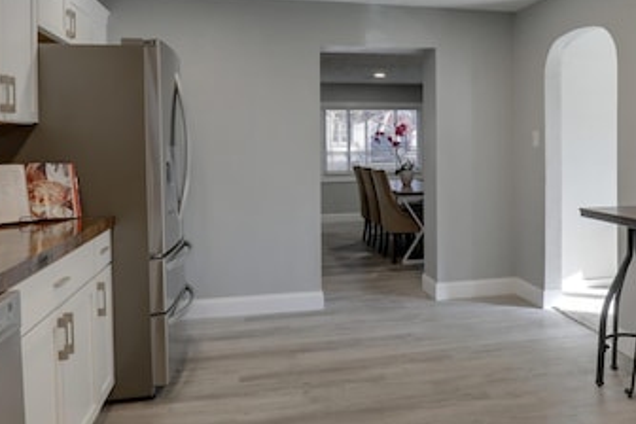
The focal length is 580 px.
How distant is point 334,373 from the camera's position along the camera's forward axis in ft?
10.8

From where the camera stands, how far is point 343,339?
151 inches

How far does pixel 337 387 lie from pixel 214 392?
621 millimetres

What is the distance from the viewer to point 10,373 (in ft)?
5.61

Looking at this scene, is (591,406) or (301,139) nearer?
(591,406)

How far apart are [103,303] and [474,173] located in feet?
9.63

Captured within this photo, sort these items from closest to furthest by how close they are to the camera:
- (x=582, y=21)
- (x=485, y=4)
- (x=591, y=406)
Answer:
(x=591, y=406)
(x=582, y=21)
(x=485, y=4)

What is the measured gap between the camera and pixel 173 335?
10.5ft

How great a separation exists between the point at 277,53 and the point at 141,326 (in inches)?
85.6

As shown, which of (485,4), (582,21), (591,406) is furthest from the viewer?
(485,4)

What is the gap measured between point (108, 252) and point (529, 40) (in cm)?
328

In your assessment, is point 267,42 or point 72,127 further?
point 267,42

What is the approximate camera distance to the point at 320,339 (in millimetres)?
3861

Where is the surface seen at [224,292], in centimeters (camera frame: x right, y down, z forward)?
(-66, 57, 442)

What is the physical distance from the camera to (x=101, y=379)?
2.80 m

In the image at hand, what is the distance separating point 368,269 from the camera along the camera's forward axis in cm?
583

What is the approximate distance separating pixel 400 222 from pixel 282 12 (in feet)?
8.49

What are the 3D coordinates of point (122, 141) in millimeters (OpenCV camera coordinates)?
(-917, -349, 2889)

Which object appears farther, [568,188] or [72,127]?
[568,188]

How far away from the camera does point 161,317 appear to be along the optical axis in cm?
306

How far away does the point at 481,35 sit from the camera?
445cm

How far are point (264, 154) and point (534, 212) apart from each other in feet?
6.94

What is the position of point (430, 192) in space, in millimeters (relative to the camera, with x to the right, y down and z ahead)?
(945, -169, 4765)
